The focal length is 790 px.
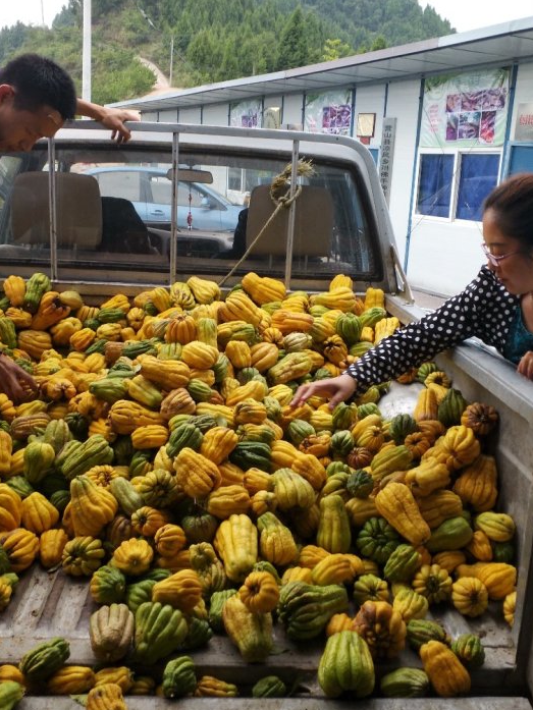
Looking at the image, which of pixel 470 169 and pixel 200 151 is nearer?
pixel 200 151

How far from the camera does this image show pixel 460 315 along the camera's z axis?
11.5 feet

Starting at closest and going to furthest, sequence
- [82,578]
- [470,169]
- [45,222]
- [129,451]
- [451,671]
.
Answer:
[451,671]
[82,578]
[129,451]
[45,222]
[470,169]

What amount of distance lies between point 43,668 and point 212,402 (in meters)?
1.59

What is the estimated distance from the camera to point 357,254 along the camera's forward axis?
5337mm

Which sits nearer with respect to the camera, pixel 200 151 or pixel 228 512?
pixel 228 512

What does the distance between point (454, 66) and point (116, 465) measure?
16.3 m

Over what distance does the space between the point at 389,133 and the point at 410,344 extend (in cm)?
1799

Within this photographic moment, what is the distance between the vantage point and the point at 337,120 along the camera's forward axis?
23523mm

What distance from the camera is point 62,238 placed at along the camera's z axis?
5.02 metres

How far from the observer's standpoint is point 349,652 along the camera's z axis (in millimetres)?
2360

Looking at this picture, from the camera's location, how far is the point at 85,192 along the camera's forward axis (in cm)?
496

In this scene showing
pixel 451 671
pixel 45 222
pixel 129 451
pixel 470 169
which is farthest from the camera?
pixel 470 169

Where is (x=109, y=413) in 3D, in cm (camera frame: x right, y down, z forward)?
(-72, 27, 361)

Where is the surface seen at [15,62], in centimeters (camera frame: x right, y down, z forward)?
(-121, -141, 381)

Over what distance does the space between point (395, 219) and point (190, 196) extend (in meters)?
15.9

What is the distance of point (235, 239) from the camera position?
5.28m

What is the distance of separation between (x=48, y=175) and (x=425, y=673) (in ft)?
12.3

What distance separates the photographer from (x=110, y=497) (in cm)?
307

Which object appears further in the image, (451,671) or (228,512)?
(228,512)

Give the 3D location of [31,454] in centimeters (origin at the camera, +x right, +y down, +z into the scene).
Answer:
(-98, 42, 330)

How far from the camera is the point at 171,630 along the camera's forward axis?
248cm

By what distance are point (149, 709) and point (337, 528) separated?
1.04m
